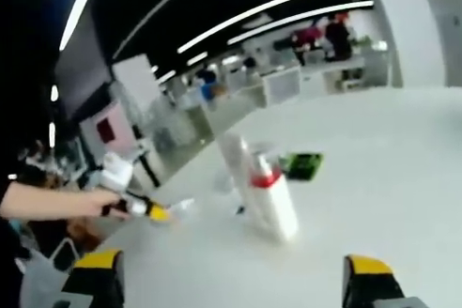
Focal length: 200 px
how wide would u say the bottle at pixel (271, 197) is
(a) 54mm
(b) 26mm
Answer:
(a)
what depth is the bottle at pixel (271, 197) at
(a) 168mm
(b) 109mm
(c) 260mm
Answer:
(c)
